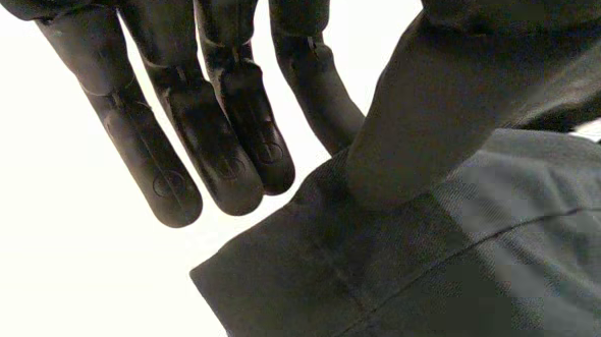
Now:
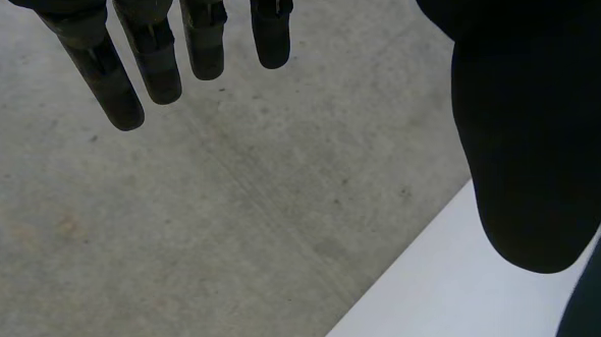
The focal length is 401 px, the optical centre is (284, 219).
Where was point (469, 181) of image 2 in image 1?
hidden
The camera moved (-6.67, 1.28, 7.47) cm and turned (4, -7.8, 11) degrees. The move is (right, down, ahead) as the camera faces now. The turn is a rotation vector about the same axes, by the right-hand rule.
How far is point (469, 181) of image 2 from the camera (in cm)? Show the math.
Match in image 1: hidden, so can't triangulate
Depth ≈ 77.4 cm
